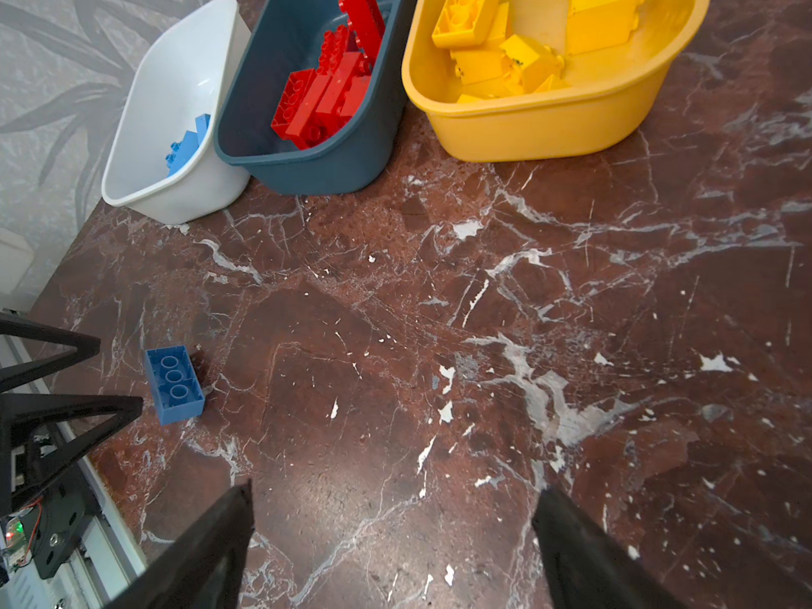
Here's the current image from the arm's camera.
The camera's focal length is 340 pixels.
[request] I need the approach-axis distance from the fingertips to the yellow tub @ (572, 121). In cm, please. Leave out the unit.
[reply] 15.5
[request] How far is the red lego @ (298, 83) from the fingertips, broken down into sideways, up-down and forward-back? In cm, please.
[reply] left 8.9, up 12.1 and forward 35.5
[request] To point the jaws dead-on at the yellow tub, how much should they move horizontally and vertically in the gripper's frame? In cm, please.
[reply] right 10.7 and up 8.8
